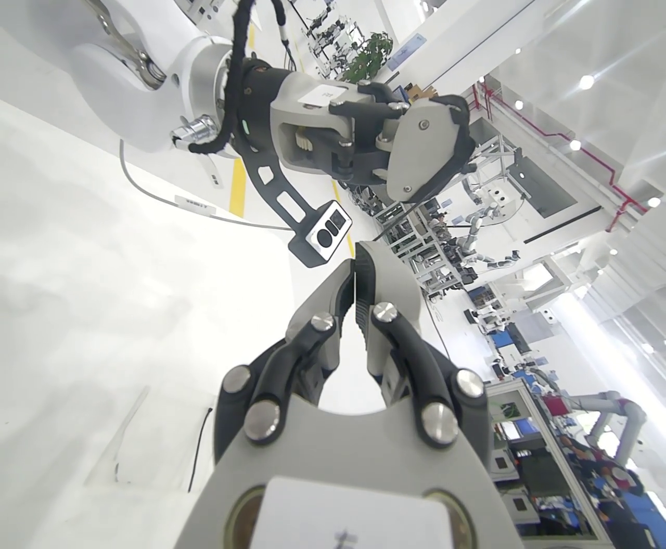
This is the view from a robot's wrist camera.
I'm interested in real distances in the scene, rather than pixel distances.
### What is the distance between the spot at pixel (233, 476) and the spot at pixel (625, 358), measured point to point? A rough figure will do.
25 feet.

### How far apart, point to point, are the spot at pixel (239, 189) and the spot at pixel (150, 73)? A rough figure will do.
5 feet.

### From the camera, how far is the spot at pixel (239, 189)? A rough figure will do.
5 feet.

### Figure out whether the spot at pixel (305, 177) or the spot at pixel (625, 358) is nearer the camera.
The spot at pixel (305, 177).

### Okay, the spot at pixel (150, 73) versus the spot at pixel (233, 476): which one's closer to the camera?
The spot at pixel (233, 476).

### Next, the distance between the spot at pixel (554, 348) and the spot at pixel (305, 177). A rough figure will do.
22 feet.

